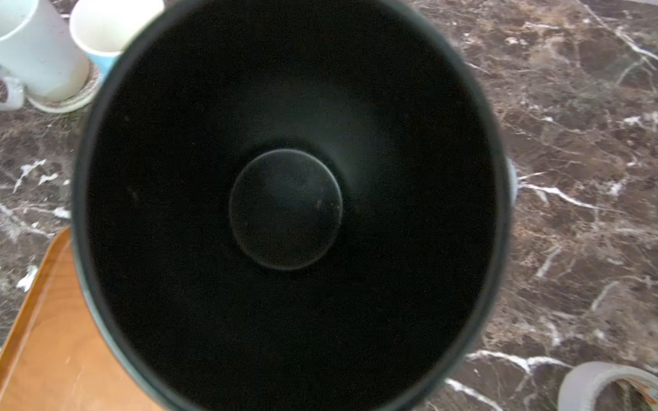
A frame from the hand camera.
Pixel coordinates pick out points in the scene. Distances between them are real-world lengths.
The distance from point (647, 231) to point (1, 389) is 0.647 m.
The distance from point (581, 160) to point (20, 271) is 0.615 m.
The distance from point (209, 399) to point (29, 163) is 0.412 m.
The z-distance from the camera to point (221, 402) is 0.060 m.
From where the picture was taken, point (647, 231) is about 0.365 m away.
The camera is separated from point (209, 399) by 0.060 m.
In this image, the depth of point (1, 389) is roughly 0.241 m.
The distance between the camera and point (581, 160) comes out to 0.383 m.
